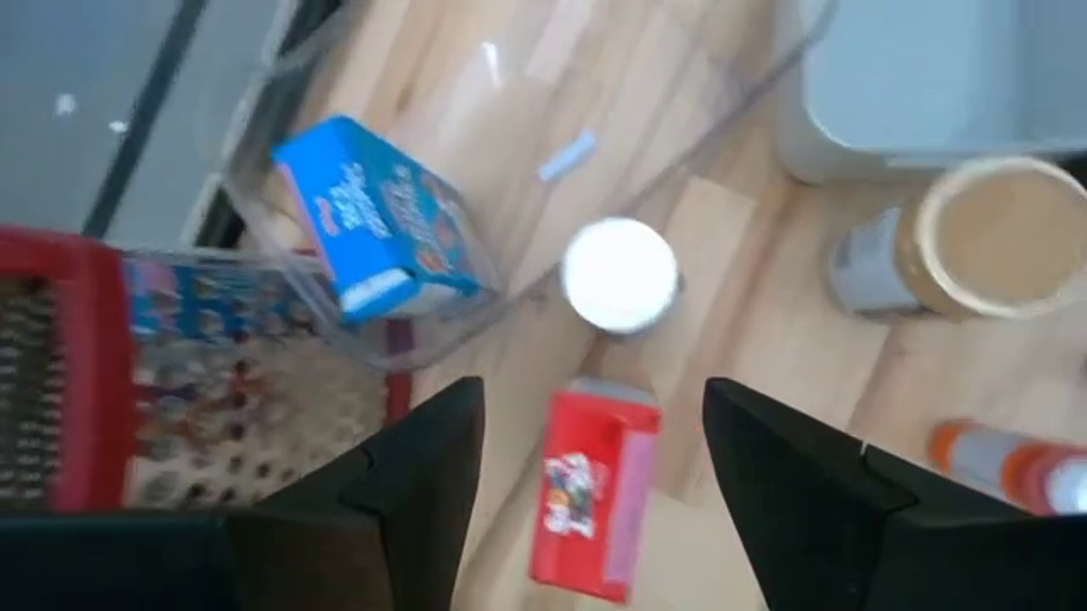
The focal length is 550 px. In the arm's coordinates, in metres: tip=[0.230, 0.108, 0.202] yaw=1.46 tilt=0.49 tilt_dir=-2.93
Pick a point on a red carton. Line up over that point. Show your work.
Red carton: pixel (605, 414)
Where the gripper would land: (621, 389)
Gap right in the picture: about -0.006 m
Gap up in the picture: about -0.009 m
Picture right, in the arm's axes = (cos(yaw), sin(yaw)) = (cos(1.46), sin(1.46)) = (0.111, 0.994)
Picture up, in the arm's axes = (-sin(yaw), cos(yaw)) = (-0.994, 0.111)
Move = gap right * picture right + gap up * picture up = -0.006 * (0.111, 0.994) + (-0.009) * (-0.994, 0.111) = (0.008, -0.007) m
New position = tip + move = (0.230, 0.108) + (0.008, -0.007) = (0.238, 0.101) m
Length of the move = sqrt(0.008^2 + (-0.007)^2) = 0.011 m
Lined up to begin with (within 0.02 m)? 0.011 < 0.02, so yes
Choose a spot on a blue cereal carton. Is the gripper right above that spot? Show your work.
Blue cereal carton: pixel (379, 204)
Where the gripper would land: (621, 389)
Gap right in the picture: about -0.093 m
Gap up in the picture: about 0.073 m
Picture right, in the arm's axes = (cos(yaw), sin(yaw)) = (cos(1.46), sin(1.46)) = (0.111, 0.994)
Picture up, in the arm's axes = (-sin(yaw), cos(yaw)) = (-0.994, 0.111)
Move = gap right * picture right + gap up * picture up = -0.093 * (0.111, 0.994) + 0.073 * (-0.994, 0.111) = (-0.083, -0.084) m
New position = tip + move = (0.230, 0.108) + (-0.083, -0.084) = (0.147, 0.024) m
Length of the move = sqrt((-0.083)^2 + (-0.084)^2) = 0.118 m
Lined up (within 0.02 m)? 0.118 >= 0.02, so no
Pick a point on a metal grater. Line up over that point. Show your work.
Metal grater: pixel (31, 350)
Where the gripper would land: (621, 389)
Gap right in the picture: about -0.169 m
Gap up in the picture: about 0.014 m
Picture right, in the arm's axes = (cos(yaw), sin(yaw)) = (cos(1.46), sin(1.46)) = (0.111, 0.994)
Picture up, in the arm's axes = (-sin(yaw), cos(yaw)) = (-0.994, 0.111)
Move = gap right * picture right + gap up * picture up = -0.169 * (0.111, 0.994) + 0.014 * (-0.994, 0.111) = (-0.033, -0.166) m
New position = tip + move = (0.230, 0.108) + (-0.033, -0.166) = (0.197, -0.058) m
Length of the move = sqrt((-0.033)^2 + (-0.166)^2) = 0.169 m
Lined up to begin with (within 0.02 m)? 0.169 >= 0.02, so no
